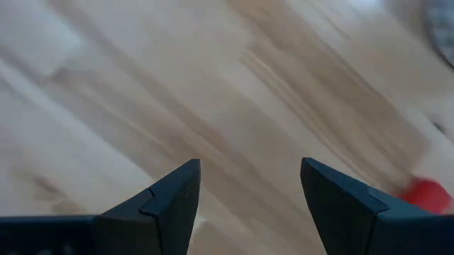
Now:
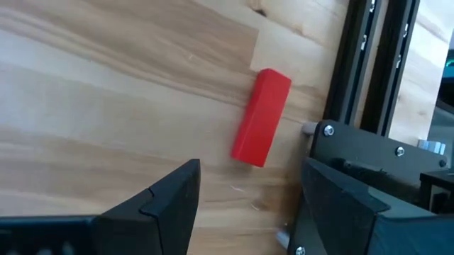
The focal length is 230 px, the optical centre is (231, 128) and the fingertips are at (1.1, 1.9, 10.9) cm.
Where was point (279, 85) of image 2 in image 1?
[441, 199]
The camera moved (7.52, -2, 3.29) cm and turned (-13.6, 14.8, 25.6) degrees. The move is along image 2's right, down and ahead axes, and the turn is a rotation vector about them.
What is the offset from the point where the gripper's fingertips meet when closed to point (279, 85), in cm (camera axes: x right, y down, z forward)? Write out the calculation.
Same point in image 1: (441, 199)
Lens distortion: small
Corrected for the turn = (441, 199) rotated by (13.6, -14.8, -25.6) degrees = (349, 68)
Disparity in x = 349 − 279 = 70 px
Pixels from centre = 349 − 231 = 118 px
Depth = (focal length × move right − pixels from centre × move ahead) ÷ disparity = (230 × 7.52 − 118 × 3.29) ÷ 70 = (1729.6 − 388.22) ÷ 70 = 1341.38 ÷ 70 = 19.2 cm
Right of the camera = (x − centre x) × depth ÷ focal length = (279 − 231) × 19.2 ÷ 230 = 4.0 cm
Down from the camera = (y − centre y) × depth ÷ focal length = (85 − 128) × 19.2 ÷ 230 = -3.6 cm
Offset = (right, down, depth) − fingertips = (4.0, -3.6, 19.2) − (1.1, 1.9, 10.9) = (2.9, -5.5, 8.3) cm
Between the fingers? no
